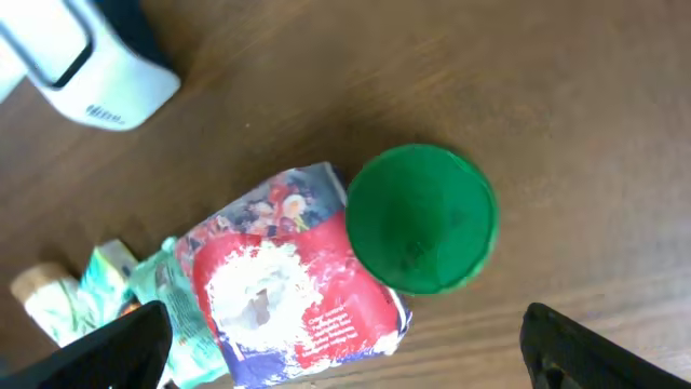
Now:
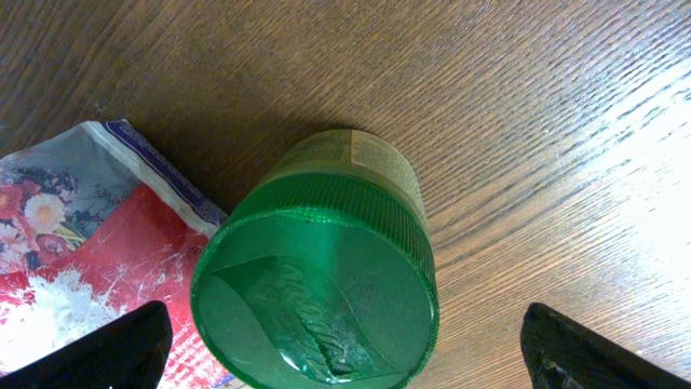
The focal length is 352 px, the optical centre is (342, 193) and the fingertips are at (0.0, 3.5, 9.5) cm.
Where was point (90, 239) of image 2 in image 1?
[311, 229]
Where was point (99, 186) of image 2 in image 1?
[327, 201]
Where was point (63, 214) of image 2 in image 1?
[303, 209]
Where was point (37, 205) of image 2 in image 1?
[292, 200]
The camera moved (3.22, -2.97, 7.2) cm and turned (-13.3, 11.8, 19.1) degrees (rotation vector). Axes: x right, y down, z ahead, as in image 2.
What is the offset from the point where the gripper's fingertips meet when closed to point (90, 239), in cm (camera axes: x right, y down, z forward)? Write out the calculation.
Match in image 1: (311, 229)
Lens distortion: small
With the camera's turn undone = (311, 229) rotated by (13.3, -11.8, -19.1) degrees = (237, 169)
Shift in x = 237 − 90 = 147 px
Pixels from centre = 237 − 342 = -105 px
Depth = (focal length × move right − pixels from centre × move ahead) / shift = (352 × 3.22 − (-105) × 7.2) / 147 = (1133.44 − (-756)) / 147 = 1889.44 / 147 = 12.9 cm
Right of the camera ≈ -9.4 cm
Down from the camera ≈ 1.7 cm
Offset = (right, down, depth) − fingertips = (-9.4, 1.7, 12.9) − (0.0, 3.5, 9.5) = (-9.4, -1.8, 3.4) cm
Between the fingers? no
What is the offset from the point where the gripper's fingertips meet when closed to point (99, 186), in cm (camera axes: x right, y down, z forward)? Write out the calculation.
Match in image 1: (327, 201)
Lens distortion: small
With the camera's turn undone = (327, 201) rotated by (13.3, -11.8, -19.1) degrees = (242, 136)
Shift in x = 242 − 99 = 143 px
Pixels from centre = 242 − 342 = -100 px
Depth = (focal length × move right − pixels from centre × move ahead) / shift = (352 × 3.22 − (-100) × 7.2) / 143 = (1133.44 − (-720)) / 143 = 1853.44 / 143 = 13.0 cm
Right of the camera = (x − centre x) × depth / focal length = (99 − 342) × 13.0 / 352 = -9.0 cm
Down from the camera = (y − centre y) × depth / focal length = (186 − 193) × 13.0 / 352 = -0.3 cm
Offset = (right, down, depth) − fingertips = (-9.0, -0.3, 13.0) − (0.0, 3.5, 9.5) = (-9.0, -3.8, 3.5) cm
Between the fingers? no
